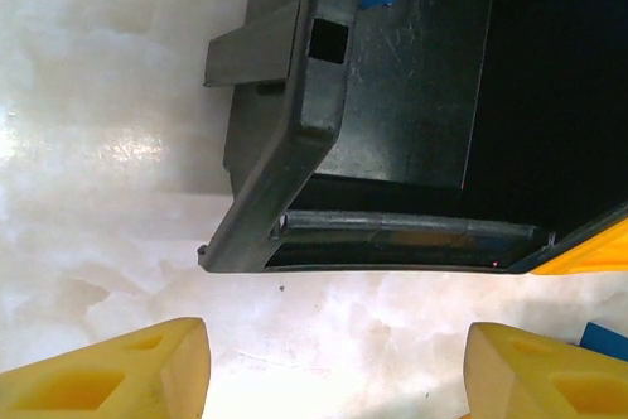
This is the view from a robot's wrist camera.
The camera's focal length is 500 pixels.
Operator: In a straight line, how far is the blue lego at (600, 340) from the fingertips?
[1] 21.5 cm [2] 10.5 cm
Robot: 1
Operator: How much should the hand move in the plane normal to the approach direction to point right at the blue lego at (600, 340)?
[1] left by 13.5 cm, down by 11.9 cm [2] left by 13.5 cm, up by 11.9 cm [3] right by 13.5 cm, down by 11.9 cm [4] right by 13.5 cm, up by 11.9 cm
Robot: 3
